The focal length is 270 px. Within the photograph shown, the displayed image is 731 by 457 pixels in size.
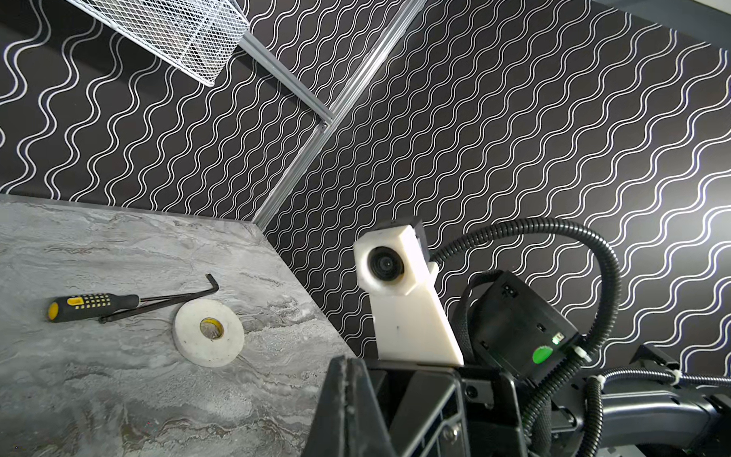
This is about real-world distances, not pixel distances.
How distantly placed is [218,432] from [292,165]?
2.176 ft

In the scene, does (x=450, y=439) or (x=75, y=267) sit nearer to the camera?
(x=450, y=439)

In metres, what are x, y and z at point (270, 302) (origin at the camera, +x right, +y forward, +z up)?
(-0.222, 0.622, -0.159)

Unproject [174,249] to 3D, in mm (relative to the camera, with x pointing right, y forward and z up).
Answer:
(-389, 529, -39)

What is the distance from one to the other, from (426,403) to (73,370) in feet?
1.315

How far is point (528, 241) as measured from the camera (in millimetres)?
611

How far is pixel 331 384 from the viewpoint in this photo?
0.083 metres

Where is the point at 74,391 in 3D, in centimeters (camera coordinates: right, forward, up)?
(-31.6, 28.3, -16.5)

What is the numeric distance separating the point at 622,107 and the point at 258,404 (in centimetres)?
84.2

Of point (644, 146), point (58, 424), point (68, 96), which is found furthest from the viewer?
point (644, 146)

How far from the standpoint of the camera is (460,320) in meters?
0.215

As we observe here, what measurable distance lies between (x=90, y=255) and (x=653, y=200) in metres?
0.978

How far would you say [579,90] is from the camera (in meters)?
0.589

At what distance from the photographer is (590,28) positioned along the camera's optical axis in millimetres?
587

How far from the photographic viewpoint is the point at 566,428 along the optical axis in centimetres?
23.6

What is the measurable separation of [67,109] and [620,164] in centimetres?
97.9

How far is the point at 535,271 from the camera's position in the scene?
0.605 meters

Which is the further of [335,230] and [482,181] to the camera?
[335,230]

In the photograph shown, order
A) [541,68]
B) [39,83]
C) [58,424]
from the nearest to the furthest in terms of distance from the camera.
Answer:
1. [58,424]
2. [39,83]
3. [541,68]

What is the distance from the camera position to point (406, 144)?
0.733 m

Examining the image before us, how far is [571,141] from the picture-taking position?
59.0cm

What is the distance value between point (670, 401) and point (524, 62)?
0.623 meters
